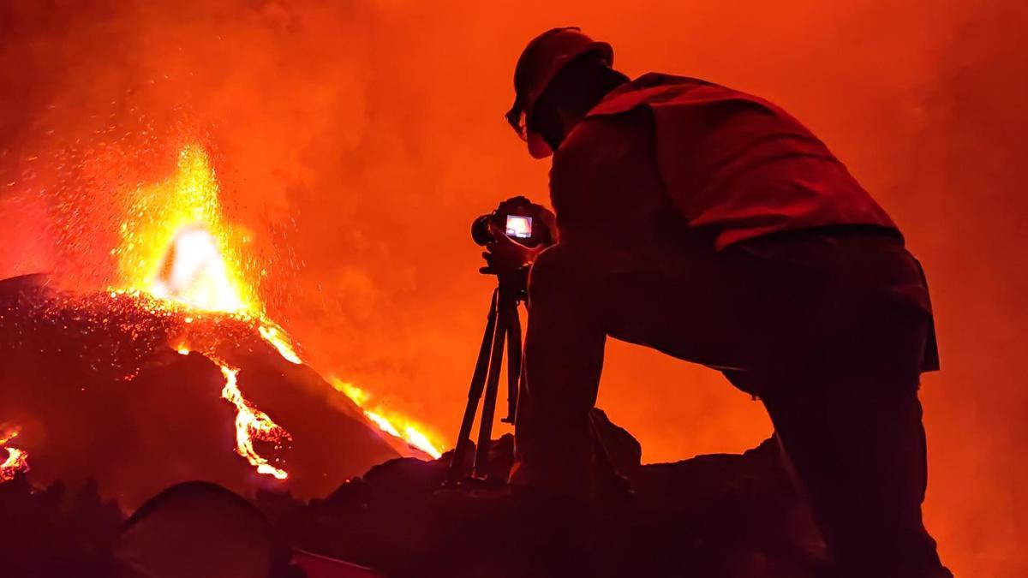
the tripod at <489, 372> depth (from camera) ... 2.45 m.
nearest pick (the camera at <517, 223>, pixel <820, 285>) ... Pixel <820, 285>.
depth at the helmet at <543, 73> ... 2.10 m.
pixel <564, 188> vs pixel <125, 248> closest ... Pixel <564, 188>.
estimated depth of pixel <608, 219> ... 1.85 m.
